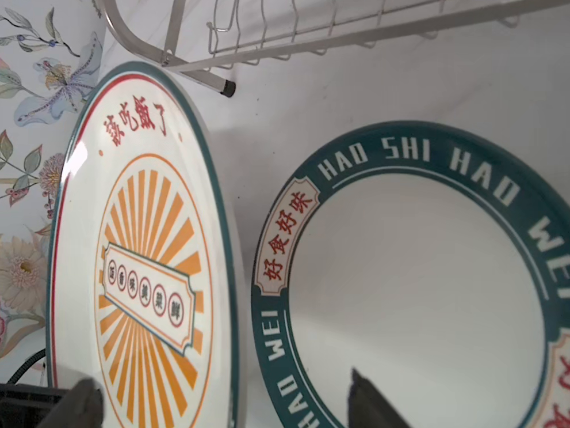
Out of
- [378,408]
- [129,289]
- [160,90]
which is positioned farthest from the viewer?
[129,289]

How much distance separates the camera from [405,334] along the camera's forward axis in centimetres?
23.6

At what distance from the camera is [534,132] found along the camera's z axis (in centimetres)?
21.4

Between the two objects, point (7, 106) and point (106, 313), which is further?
point (7, 106)

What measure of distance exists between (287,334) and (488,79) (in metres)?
0.193

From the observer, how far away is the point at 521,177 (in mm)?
188

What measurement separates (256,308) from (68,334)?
0.430 ft

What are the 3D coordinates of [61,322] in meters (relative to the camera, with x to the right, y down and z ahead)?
(-0.148, 0.067, 0.240)

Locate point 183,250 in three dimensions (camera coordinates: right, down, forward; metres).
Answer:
(-0.040, 0.013, 0.148)

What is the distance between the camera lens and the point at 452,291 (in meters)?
0.219

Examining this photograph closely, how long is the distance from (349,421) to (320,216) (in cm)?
17.7

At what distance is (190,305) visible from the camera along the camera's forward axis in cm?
14.4

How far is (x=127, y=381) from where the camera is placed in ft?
0.605

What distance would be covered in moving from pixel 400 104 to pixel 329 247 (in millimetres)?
99

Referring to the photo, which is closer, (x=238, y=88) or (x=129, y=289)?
(x=129, y=289)

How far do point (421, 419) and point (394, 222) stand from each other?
0.097 meters

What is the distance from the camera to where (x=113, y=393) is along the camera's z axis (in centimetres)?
19.8

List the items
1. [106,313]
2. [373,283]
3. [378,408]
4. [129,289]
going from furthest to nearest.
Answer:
[373,283]
[106,313]
[129,289]
[378,408]

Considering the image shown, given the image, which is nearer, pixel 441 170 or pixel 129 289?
pixel 129 289

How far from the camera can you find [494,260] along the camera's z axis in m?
0.205

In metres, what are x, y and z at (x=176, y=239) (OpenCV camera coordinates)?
(-0.045, 0.009, 0.152)

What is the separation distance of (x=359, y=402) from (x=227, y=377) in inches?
1.28

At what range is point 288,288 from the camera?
0.291 m
